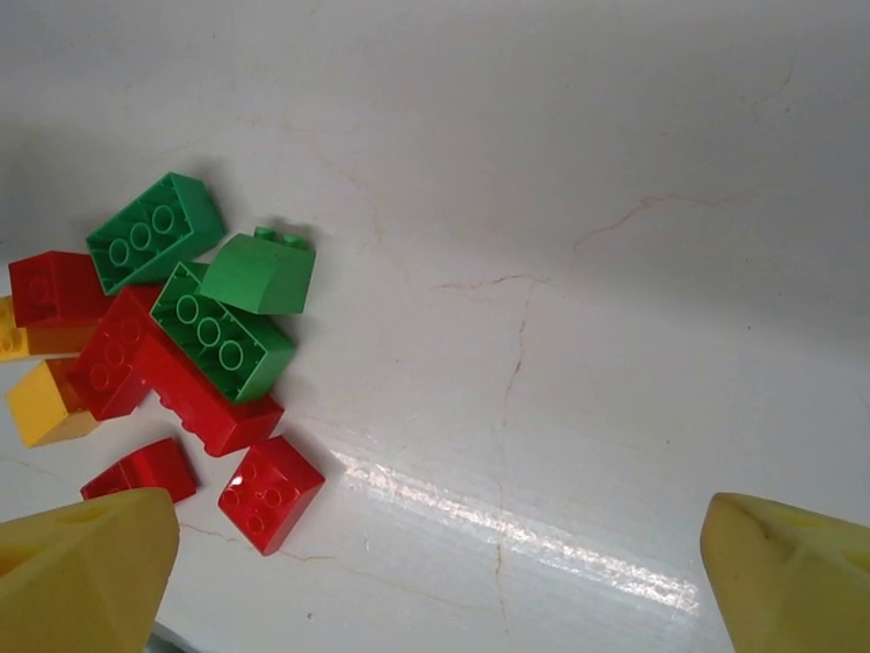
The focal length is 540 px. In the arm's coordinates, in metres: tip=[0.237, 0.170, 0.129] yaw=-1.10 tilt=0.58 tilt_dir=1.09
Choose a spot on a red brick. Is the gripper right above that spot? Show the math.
Red brick: at (272, 493)
Spot straight below the gripper: (547, 413)
Gap right in the image ~ -0.112 m
Gap up in the image ~ -0.039 m
Image right, in the arm's axes = (cos(yaw), sin(yaw)) = (cos(-1.10), sin(-1.10)) = (0.454, -0.891)
Image up, in the arm's axes = (-sin(yaw), cos(yaw)) = (0.891, 0.454)
Move = gap right * image right + gap up * image up = -0.112 * (0.454, -0.891) + (-0.039) * (0.891, 0.454) = (-0.086, 0.082) m
New position = tip + move = (0.237, 0.170) + (-0.086, 0.082) = (0.151, 0.252) m
Distance to move = sqrt((-0.086)**2 + 0.082**2) = 0.119 m
Lined up (within 0.02 m)? 0.119 >= 0.02, so no
